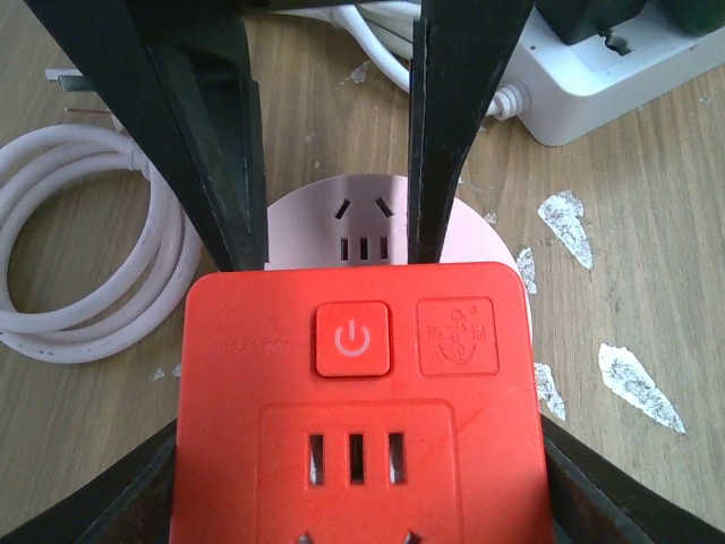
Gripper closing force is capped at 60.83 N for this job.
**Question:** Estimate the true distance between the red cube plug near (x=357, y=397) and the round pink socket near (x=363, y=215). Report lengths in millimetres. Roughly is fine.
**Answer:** Estimated: 91 mm.

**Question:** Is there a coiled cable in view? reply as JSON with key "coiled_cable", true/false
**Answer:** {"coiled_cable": true}

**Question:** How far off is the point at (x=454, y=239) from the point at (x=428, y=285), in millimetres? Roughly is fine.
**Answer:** Estimated: 76 mm.

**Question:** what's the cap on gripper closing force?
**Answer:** The gripper closing force is capped at 60.83 N.

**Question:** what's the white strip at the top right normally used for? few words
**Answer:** powering several devices

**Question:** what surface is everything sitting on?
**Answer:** worn wood-grain surface

